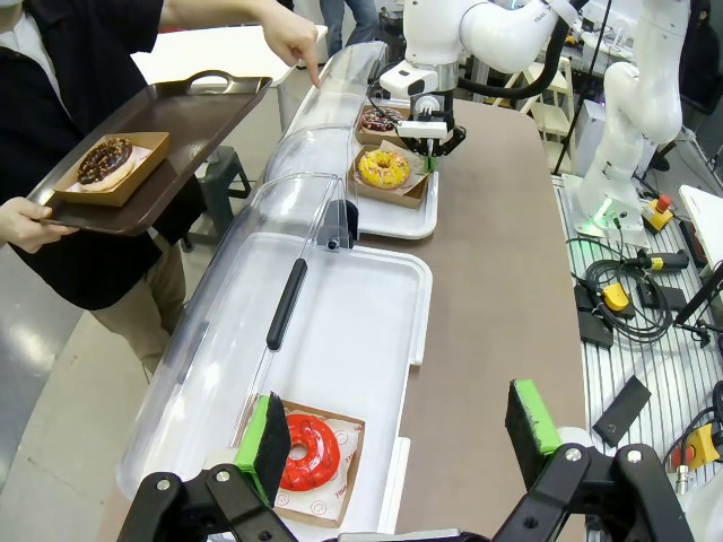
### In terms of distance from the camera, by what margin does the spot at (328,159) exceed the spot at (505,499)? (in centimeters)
Estimated 12.2 cm.

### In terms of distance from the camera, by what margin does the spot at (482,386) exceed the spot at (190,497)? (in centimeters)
Estimated 42.9 cm.

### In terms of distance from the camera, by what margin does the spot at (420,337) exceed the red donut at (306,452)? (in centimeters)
Estimated 9.6 cm.

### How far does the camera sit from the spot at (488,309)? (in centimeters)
Close to 59.5 cm.

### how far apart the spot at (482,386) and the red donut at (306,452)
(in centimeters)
Close to 24.5 cm.

